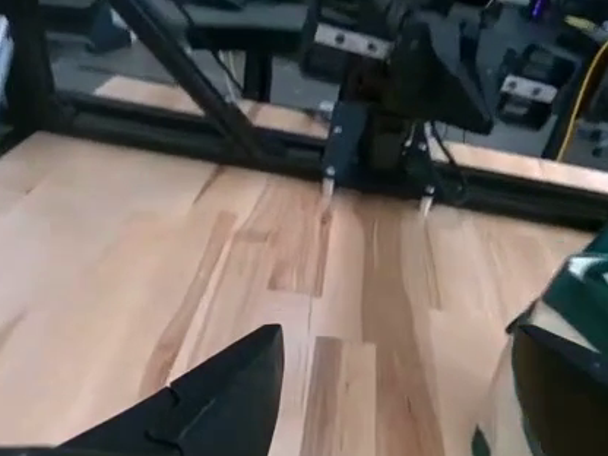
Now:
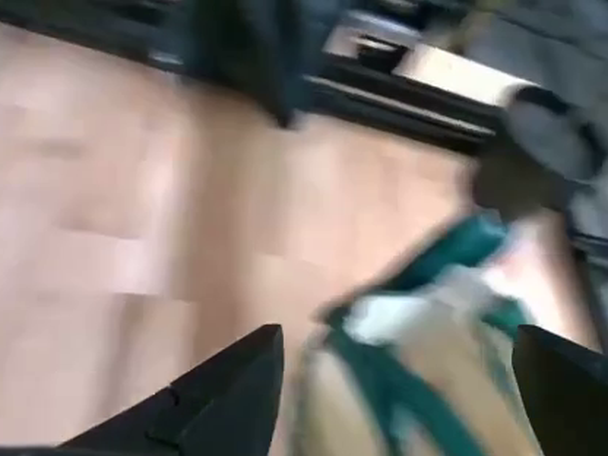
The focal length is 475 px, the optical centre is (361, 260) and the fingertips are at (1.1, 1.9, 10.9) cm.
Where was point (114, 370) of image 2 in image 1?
[314, 399]
